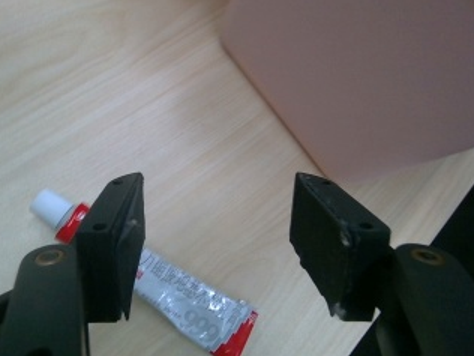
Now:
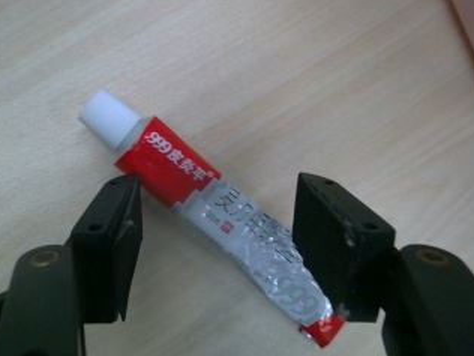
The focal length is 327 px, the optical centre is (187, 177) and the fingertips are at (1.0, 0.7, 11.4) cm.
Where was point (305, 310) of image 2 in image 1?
[210, 337]
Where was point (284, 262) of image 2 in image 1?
[185, 298]
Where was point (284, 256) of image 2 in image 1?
[183, 293]
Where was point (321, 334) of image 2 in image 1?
out of view
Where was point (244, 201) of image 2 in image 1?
[149, 253]
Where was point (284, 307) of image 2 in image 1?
[193, 337]
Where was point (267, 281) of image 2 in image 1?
[176, 316]
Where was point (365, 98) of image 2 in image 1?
[235, 178]
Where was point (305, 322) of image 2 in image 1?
[212, 348]
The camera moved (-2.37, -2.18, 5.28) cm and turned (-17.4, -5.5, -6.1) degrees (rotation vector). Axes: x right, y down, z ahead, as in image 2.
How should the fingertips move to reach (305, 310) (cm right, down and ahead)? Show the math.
Same point in image 1: (210, 337)
Lens distortion: small
With the camera's turn undone = (210, 337) rotated by (17.4, 5.5, 6.1) degrees = (228, 231)
Parallax in y = 231 − 310 = -79 px
Pixels from centre = 231 − 177 = 54 px
Depth = (focal length × move down − pixels from centre × move ahead) / parallax = (327 × (-2.18) − 54 × 5.28) / (-79) = (-712.86 − 285.12) / (-79) = -997.98 / (-79) = 12.6 cm
Right of the camera = (x − centre x) × depth / focal length = (305 − 187) × 12.6 / 327 = 4.5 cm
Down from the camera = (y − centre y) × depth / focal length = (310 − 177) × 12.6 / 327 = 5.1 cm
Offset = (right, down, depth) − fingertips = (4.5, 5.1, 12.6) − (1.0, 0.7, 11.4) = (3.5, 4.4, 1.2) cm
If I closed now, would that point be between the fingertips? no
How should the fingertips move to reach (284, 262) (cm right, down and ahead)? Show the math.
Same point in image 1: (185, 298)
Lens distortion: small
With the camera's turn undone = (185, 298) rotated by (17.4, 5.5, 6.1) degrees = (209, 195)
Parallax in x = 209 − 284 = -75 px
Pixels from centre = 209 − 187 = 22 px
Depth = (focal length × move right − pixels from centre × move ahead) / parallax = (327 × (-2.37) − 22 × 5.28) / (-75) = (-774.99 − 116.16) / (-75) = -891.15 / (-75) = 11.9 cm
Right of the camera = (x − centre x) × depth / focal length = (284 − 187) × 11.9 / 327 = 3.5 cm
Down from the camera = (y − centre y) × depth / focal length = (262 − 177) × 11.9 / 327 = 3.1 cm
Offset = (right, down, depth) − fingertips = (3.5, 3.1, 11.9) − (1.0, 0.7, 11.4) = (2.5, 2.4, 0.5) cm
If I closed now, would that point be between the fingertips? no
